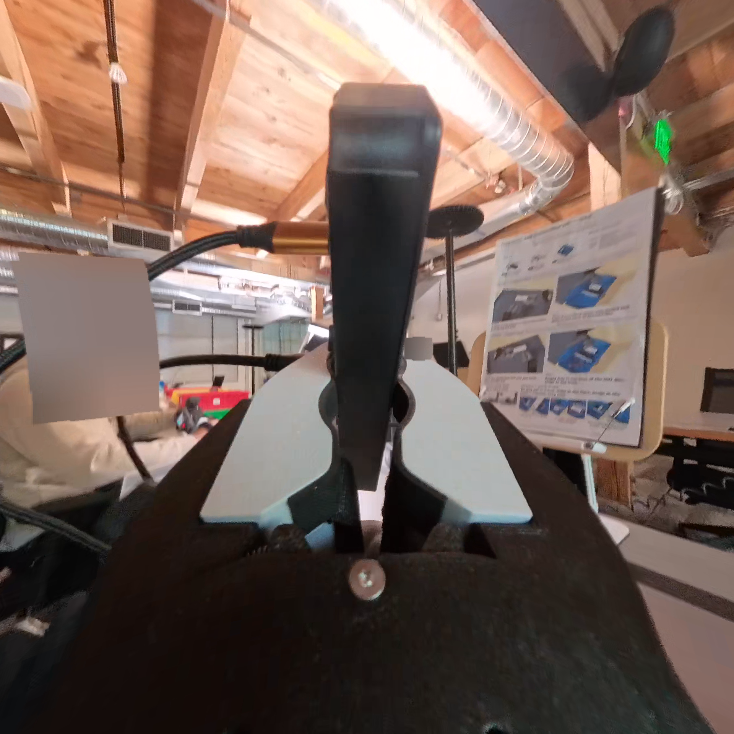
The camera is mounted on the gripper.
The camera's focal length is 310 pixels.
Camera distance of pixel (203, 619)? Round it.
I'd say 2 inches.
what depth is pixel (723, 485) at
Round it.
47 inches, roughly.
Of the two, pixel (101, 216) and pixel (558, 175), which is closest to the camera?
The closer one is pixel (558, 175).
What is the depth value of pixel (372, 414)? Round it.
About 4 inches from the camera.
Pixel (498, 385) — depth? Round it.
It's roughly 26 inches from the lens.
Guess how far pixel (6, 660) is from the lens. Round it.
Its depth is about 10 inches.
